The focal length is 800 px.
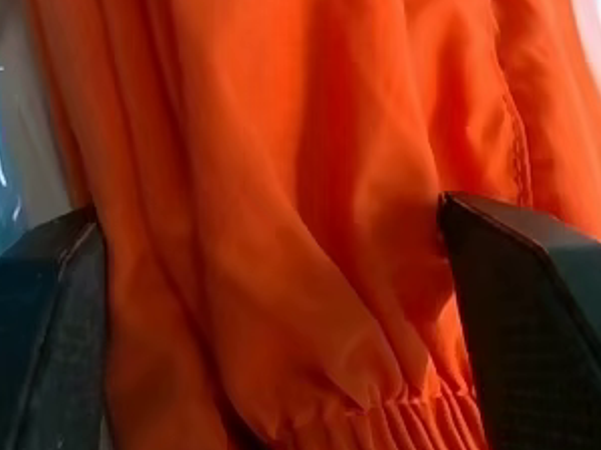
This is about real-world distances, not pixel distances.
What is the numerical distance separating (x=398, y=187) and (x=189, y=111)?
0.028 metres

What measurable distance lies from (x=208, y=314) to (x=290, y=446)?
18 millimetres

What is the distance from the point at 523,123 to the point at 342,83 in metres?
0.042

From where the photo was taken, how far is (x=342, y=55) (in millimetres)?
100

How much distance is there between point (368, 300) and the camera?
9.9cm

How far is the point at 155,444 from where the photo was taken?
0.312 feet

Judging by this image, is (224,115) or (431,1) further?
(431,1)

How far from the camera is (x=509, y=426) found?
0.280 feet

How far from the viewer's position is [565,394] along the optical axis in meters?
0.072

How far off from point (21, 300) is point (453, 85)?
0.072 m

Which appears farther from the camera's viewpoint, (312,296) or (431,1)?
(431,1)

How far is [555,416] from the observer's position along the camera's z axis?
2.92 inches

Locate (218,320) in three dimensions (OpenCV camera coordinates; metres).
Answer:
(-0.010, 0.011, 0.092)

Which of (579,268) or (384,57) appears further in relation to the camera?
(384,57)

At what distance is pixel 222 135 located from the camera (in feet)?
0.297

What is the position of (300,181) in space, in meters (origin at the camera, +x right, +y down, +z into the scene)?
(0.000, -0.005, 0.099)

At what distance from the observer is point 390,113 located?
10.0cm

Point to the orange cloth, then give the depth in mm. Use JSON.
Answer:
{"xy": [266, 41], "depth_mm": 95}
